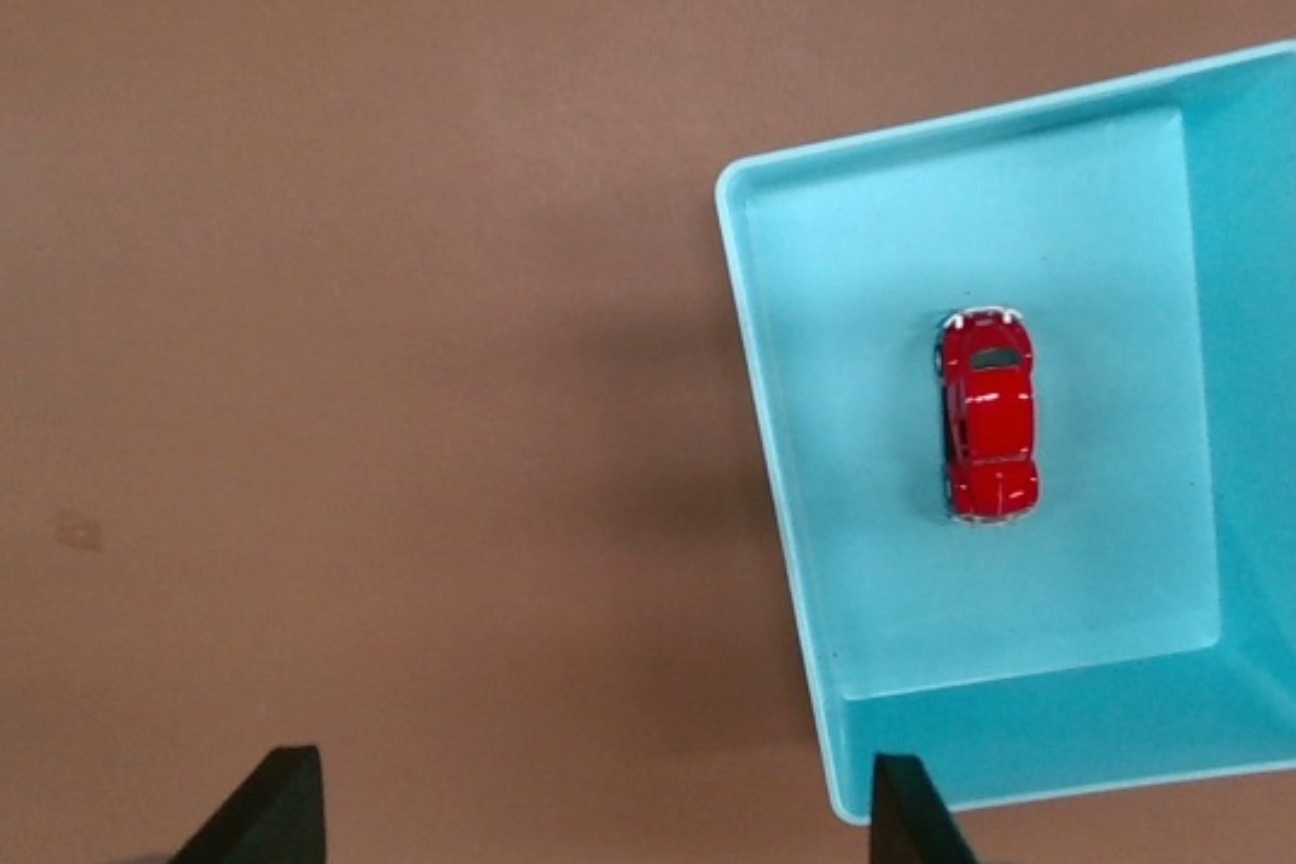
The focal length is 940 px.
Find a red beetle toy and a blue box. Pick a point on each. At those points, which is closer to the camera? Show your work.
Red beetle toy: at (990, 418), depth ≈ 46.4 cm
Blue box: at (1048, 592), depth ≈ 52.0 cm
Comparison: 46.4 < 52.0
Answer: red beetle toy
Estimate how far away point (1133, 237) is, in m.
0.473
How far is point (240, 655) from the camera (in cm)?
57.3
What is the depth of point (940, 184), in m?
0.476
